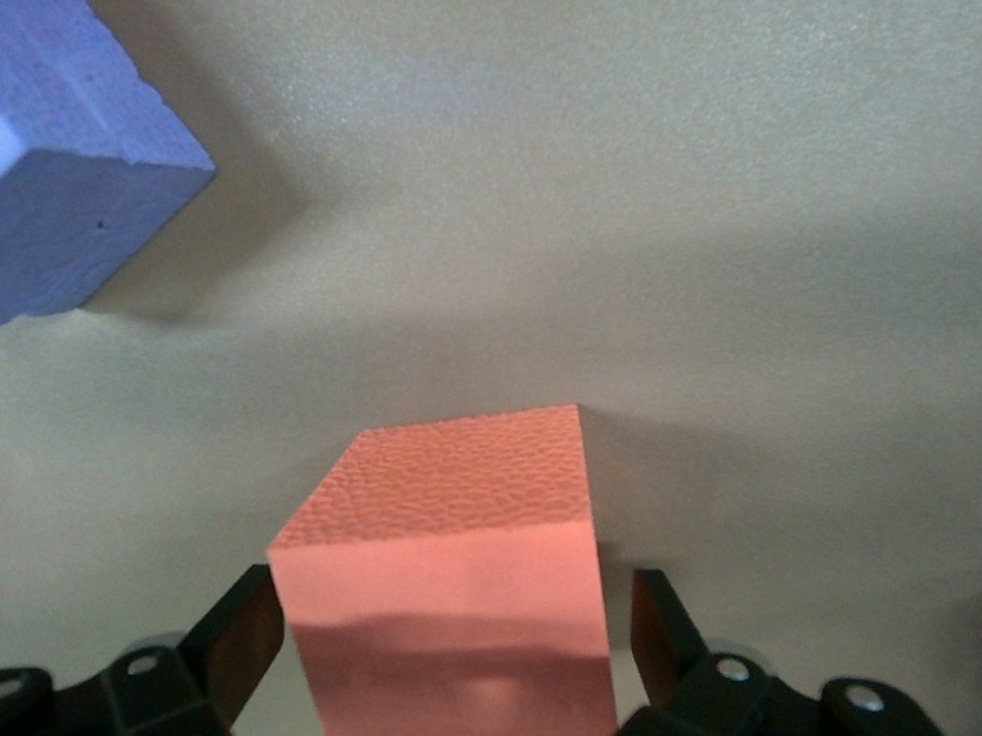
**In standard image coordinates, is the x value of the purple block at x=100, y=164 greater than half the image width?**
no

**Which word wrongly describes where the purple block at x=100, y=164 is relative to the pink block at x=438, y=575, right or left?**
right

